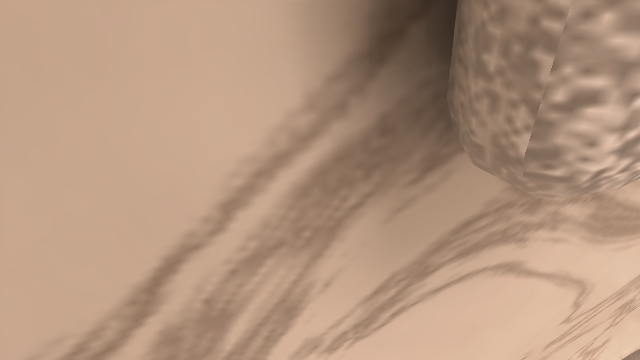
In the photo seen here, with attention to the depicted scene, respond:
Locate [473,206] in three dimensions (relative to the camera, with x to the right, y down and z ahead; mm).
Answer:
(82, 14, 217)

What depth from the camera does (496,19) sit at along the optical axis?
86 mm

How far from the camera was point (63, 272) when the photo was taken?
0.134 meters

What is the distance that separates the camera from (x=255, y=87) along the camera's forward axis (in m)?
0.120

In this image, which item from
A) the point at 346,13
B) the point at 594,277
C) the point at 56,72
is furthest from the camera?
the point at 594,277

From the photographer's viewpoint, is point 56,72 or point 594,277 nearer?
point 56,72

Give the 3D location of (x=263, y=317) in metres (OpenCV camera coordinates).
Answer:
(-0.028, 0.068, 0.201)

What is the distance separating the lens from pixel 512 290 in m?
0.328

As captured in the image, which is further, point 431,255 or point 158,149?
point 431,255

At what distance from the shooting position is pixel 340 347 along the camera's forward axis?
26.1 centimetres

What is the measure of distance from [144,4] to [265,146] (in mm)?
55

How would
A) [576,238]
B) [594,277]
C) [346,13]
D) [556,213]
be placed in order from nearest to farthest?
[346,13]
[556,213]
[576,238]
[594,277]

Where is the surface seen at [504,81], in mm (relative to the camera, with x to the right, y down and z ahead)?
(42, -22, 92)

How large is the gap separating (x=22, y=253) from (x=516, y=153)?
14.3 centimetres

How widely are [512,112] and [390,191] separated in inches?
3.46

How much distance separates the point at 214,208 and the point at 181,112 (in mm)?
40

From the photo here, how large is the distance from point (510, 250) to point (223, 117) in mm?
229

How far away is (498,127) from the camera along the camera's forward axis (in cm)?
10.0

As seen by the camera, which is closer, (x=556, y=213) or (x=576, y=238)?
(x=556, y=213)

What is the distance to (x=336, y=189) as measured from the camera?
0.536 ft

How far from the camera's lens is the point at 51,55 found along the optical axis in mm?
94

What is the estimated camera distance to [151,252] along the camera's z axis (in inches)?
5.68

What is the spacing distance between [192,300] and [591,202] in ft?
0.874
